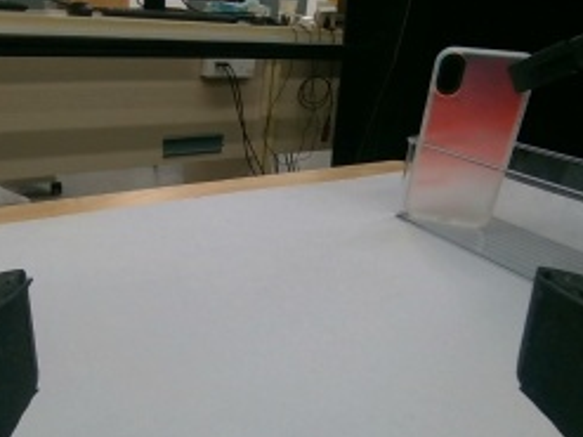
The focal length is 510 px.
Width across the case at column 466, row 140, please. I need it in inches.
2.8 in.
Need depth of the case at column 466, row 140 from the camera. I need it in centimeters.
42.4 cm.
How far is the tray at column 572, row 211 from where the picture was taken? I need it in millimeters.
405 mm.
